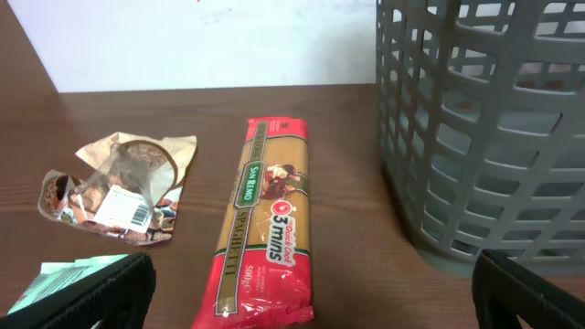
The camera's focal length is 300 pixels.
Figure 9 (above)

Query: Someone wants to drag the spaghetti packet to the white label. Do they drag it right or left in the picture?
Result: left
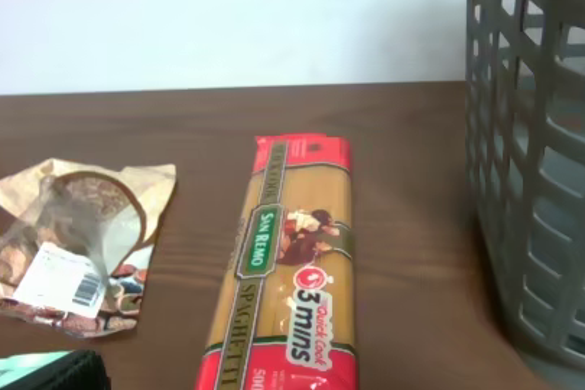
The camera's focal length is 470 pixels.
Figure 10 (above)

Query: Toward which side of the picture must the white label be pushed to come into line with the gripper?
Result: right
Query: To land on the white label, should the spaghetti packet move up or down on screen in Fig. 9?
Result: up
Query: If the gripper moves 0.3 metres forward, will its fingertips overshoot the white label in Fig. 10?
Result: yes
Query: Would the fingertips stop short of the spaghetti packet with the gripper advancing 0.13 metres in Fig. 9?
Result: no
